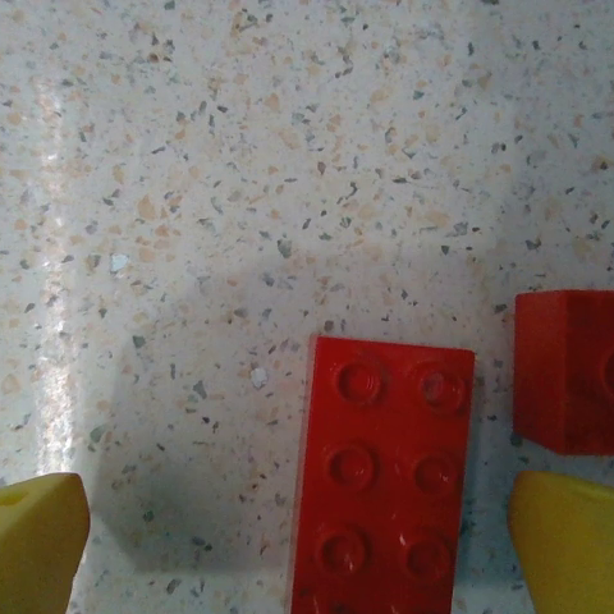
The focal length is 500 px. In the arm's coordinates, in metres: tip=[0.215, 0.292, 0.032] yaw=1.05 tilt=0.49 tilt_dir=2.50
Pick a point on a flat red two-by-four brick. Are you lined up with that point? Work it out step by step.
Flat red two-by-four brick: at (384, 480)
Going straight down, the gripper lands at: (296, 492)
Error right in the picture ≈ 0.017 m
Error up in the picture ≈ 0.002 m
Picture right, in the arm's axes = (cos(yaw), sin(yaw)) = (cos(1.05), sin(1.05)) = (0.498, 0.867)
Picture up, in the arm's axes = (-sin(yaw), cos(yaw)) = (-0.867, 0.498)
Move = error right × picture right + error up × picture up = 0.017 × (0.498, 0.867) + 0.002 × (-0.867, 0.498) = (0.007, 0.016) m
New position = tip + move = (0.215, 0.292) + (0.007, 0.016) = (0.222, 0.308) m
Length of the move = √(0.007² + 0.016²) = 0.017 m
Lined up (within 0.02 m)? 0.017 < 0.02, so yes
